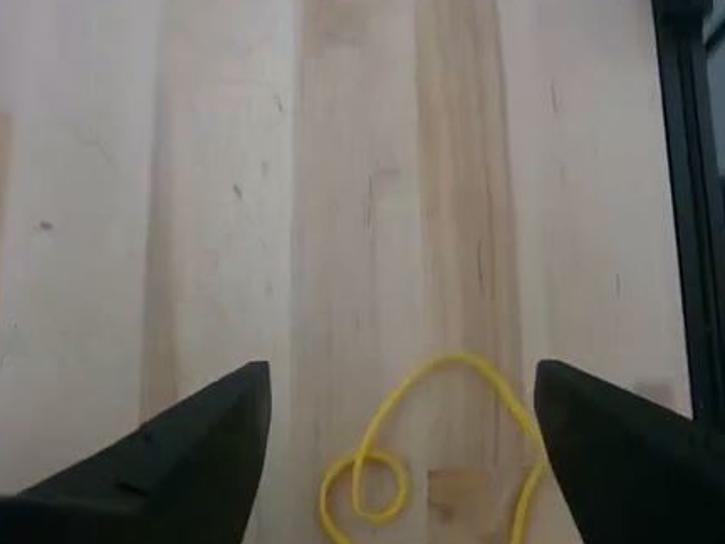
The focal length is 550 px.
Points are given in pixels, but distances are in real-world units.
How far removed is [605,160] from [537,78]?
0.130ft

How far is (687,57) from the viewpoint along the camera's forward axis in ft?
0.706

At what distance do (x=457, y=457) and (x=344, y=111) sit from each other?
123 mm

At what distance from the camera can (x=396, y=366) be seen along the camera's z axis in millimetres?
179

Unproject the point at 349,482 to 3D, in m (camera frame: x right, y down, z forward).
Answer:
(-0.004, 0.067, 0.170)

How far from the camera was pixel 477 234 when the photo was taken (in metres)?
0.191

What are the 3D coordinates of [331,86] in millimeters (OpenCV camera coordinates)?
(-11, -65, 192)

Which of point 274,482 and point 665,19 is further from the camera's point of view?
point 665,19

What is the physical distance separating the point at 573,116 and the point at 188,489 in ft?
0.629

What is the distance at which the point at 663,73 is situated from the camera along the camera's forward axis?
0.214 metres

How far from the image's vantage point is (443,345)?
18.3 cm

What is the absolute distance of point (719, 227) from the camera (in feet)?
0.675

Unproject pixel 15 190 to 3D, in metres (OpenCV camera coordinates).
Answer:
(-0.109, -0.026, 0.169)

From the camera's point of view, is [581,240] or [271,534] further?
[581,240]

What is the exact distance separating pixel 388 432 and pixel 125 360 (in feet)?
0.281

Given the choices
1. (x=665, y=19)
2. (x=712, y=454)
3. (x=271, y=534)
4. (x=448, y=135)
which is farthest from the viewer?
(x=665, y=19)

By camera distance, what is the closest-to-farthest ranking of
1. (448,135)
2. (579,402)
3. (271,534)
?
(579,402) < (271,534) < (448,135)

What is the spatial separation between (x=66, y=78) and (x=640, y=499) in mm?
195

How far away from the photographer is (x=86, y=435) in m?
0.160

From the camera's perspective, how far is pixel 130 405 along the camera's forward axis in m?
0.164

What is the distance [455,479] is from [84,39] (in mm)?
190

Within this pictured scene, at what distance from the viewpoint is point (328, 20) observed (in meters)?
0.196

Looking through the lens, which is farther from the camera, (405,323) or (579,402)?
(405,323)
